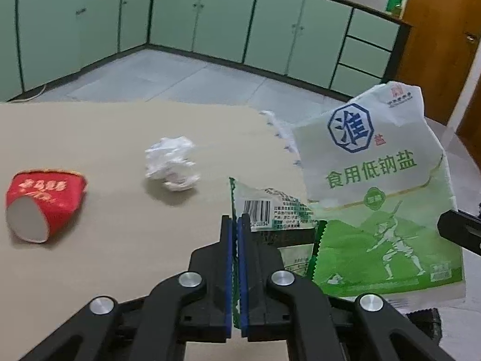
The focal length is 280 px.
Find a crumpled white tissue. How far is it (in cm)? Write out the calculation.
Position in the image: (171, 163)
Edges: (145, 166), (194, 163)
Size in pixels = sqrt((194 - 145)^2 + (166 - 163)^2) = 49 px
Physical size ≈ 5.3 cm
Distance = focal length * physical size / size in pixels = 280 * 5.3 / 49 = 30.3 cm
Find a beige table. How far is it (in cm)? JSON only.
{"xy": [94, 131], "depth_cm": 38.0}
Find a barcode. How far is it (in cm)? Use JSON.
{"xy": [255, 211], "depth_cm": 13.1}
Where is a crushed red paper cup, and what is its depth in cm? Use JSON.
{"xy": [43, 203], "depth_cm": 21.2}
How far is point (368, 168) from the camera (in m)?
0.185
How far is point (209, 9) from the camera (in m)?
2.088
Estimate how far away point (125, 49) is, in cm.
215.6
